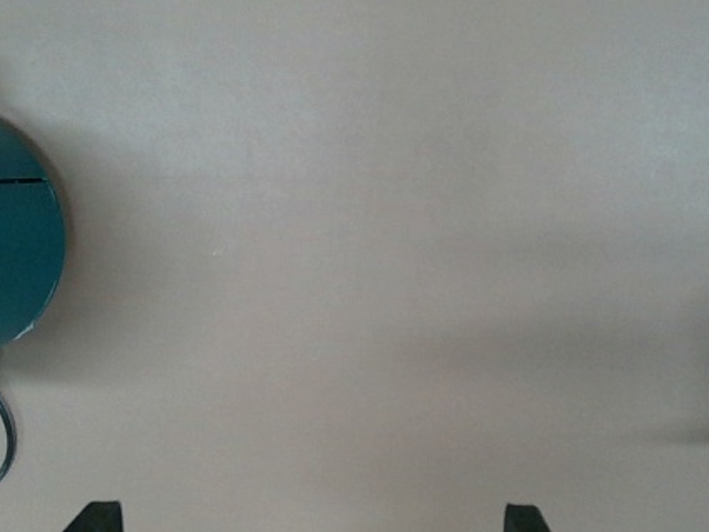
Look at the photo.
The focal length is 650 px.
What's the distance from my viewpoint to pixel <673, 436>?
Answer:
61.4 centimetres
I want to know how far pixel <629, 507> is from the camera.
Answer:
62.5 centimetres
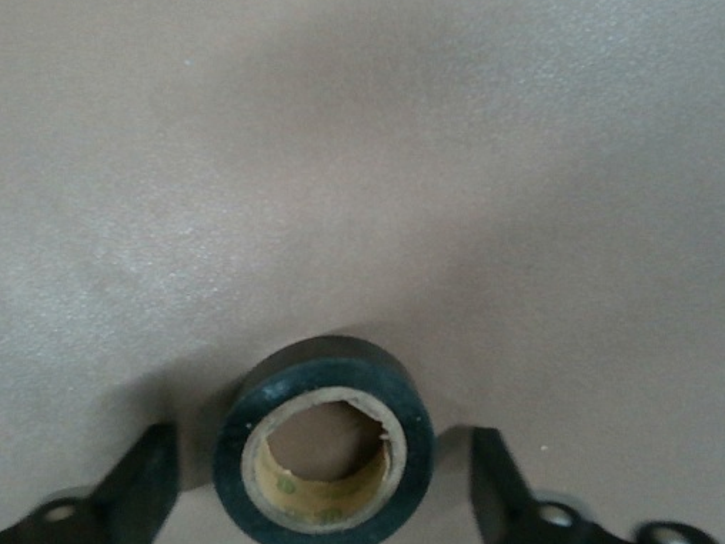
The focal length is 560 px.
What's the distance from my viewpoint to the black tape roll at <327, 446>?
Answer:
15.0 centimetres
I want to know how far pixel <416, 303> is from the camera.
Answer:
14.5 centimetres
